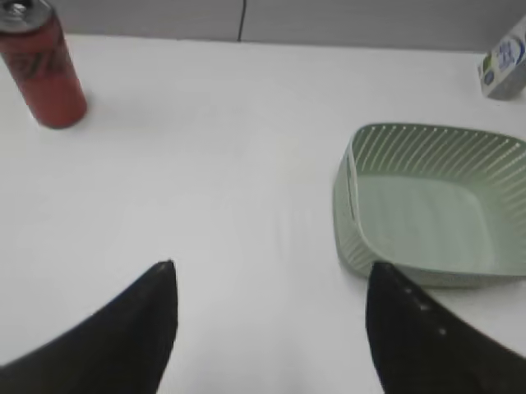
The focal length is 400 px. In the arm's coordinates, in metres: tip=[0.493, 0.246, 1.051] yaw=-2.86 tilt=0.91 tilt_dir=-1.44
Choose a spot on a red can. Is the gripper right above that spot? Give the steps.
Red can: pixel (43, 69)
Going straight down, the gripper lands at: (202, 377)
Error right in the picture ≈ -0.188 m
Error up in the picture ≈ 0.273 m
Picture right, in the arm's axes = (cos(yaw), sin(yaw)) = (cos(-2.86), sin(-2.86)) = (-0.961, -0.278)
Picture up, in the arm's axes = (-sin(yaw), cos(yaw)) = (0.278, -0.961)
Move = error right × picture right + error up × picture up = -0.188 × (-0.961, -0.278) + 0.273 × (0.278, -0.961) = (0.257, -0.210) m
Goal = tip + move = (0.493, 0.246) + (0.257, -0.210) = (0.750, 0.036) m
Length of the move = √(0.257² + (-0.210)²) = 0.332 m
Lined up (within 0.02 m)? 0.332 ≥ 0.02, so no
